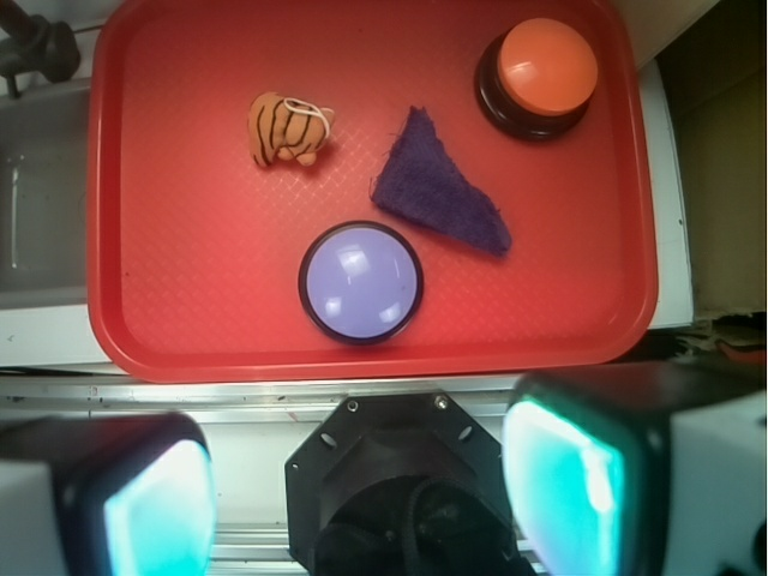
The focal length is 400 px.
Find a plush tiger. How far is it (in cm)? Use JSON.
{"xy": [289, 126], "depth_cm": 27.2}
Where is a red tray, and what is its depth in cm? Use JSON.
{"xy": [144, 325], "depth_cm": 29.3}
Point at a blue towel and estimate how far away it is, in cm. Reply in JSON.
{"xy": [439, 187], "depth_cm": 28.4}
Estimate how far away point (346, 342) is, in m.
0.291
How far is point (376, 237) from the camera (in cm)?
26.5
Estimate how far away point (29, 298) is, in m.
0.306
